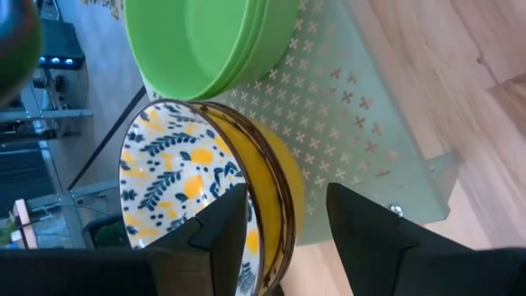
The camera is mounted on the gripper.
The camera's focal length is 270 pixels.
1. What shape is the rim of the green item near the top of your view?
Round
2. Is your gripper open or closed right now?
My gripper is open, with a gap between its two dark fingers.
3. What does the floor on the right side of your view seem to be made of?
Wood, or something wood-look
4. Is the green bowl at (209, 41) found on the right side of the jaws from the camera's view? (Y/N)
N
